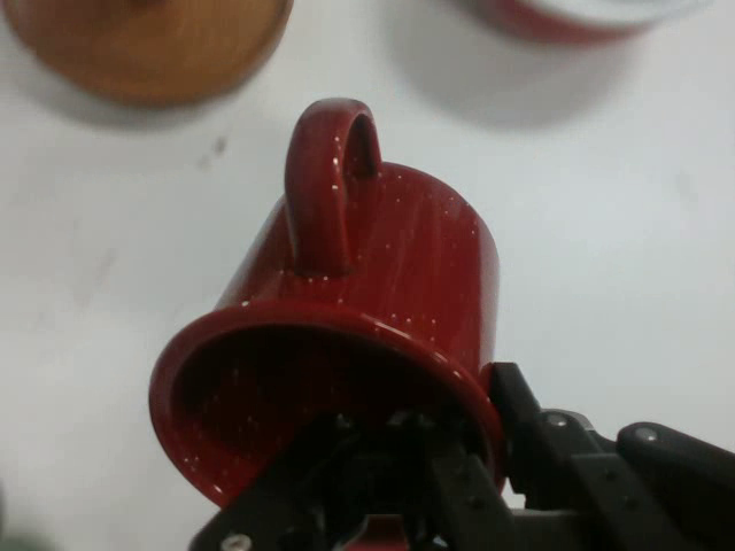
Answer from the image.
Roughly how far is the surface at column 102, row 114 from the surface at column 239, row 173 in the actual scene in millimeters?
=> 77 millimetres.
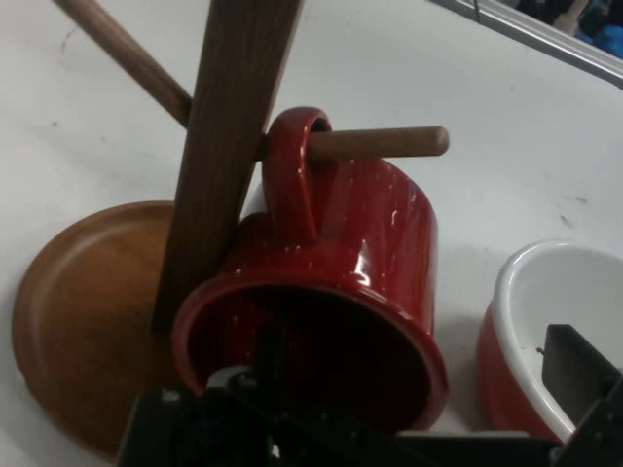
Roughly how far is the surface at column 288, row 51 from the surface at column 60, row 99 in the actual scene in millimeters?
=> 284 millimetres.
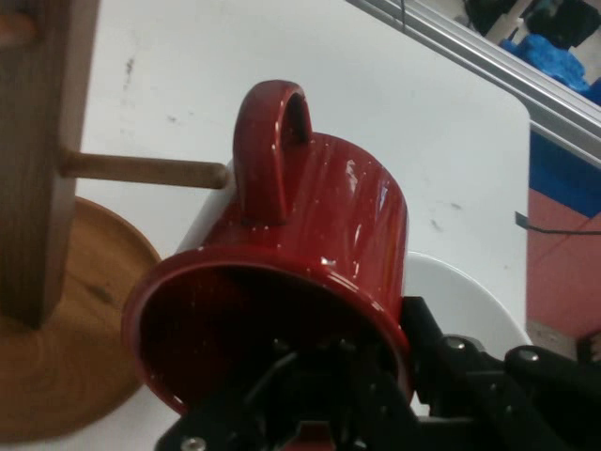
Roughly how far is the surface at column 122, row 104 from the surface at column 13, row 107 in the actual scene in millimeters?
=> 290 millimetres.
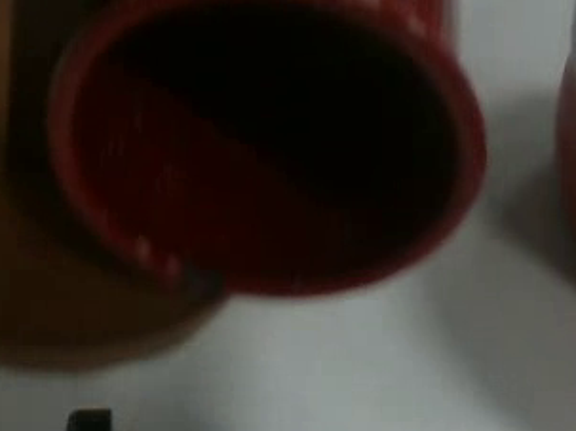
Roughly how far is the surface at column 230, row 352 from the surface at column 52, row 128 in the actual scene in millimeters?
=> 101 millimetres.
